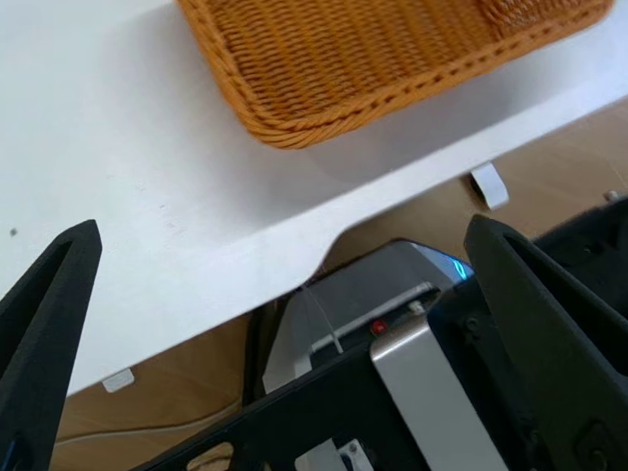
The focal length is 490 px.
* **nearer item, pixel (112,416) vs pixel (82,7):** pixel (82,7)
* **closer one (pixel (343,435), pixel (505,32)):** pixel (343,435)
* **pixel (272,96) depth from viewpoint:** 39.0cm
* **3D distance between pixel (343,435) and pixel (192,194):** 21.2cm
* **3D distance between pixel (112,416) and pixel (82,7):** 85.2cm
